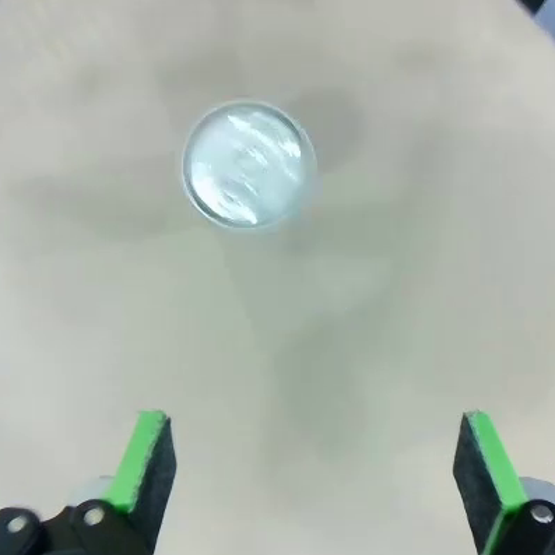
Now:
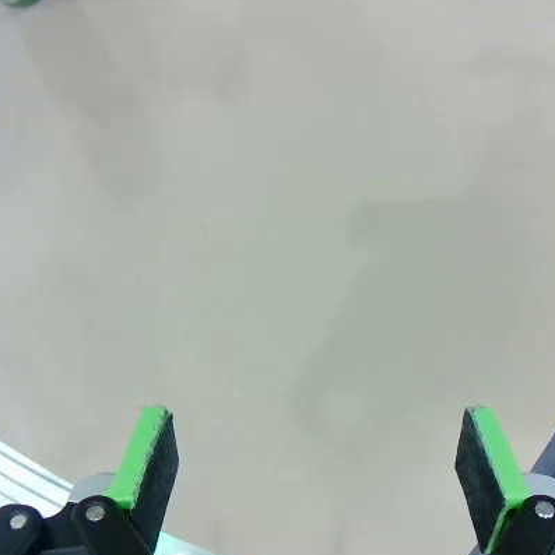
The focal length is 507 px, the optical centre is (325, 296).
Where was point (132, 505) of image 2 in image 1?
on the gripper
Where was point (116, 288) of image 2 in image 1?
[292, 522]
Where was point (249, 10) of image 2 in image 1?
[465, 298]
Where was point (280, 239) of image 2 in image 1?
[437, 495]
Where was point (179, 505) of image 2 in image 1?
out of view
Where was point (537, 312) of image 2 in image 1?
out of view
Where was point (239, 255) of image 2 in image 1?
[404, 504]
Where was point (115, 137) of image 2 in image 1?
[320, 400]
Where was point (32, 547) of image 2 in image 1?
on the gripper
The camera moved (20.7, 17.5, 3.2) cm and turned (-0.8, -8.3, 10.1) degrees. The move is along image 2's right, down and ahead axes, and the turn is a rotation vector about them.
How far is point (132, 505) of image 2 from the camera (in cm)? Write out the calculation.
Match in image 1: it moves with the camera, so can't triangulate
Depth by eye: about 9.3 cm
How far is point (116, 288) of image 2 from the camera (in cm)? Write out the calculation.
Match in image 1: (292, 522)
Lens distortion: too large to triangulate
Depth by eye: about 34.0 cm
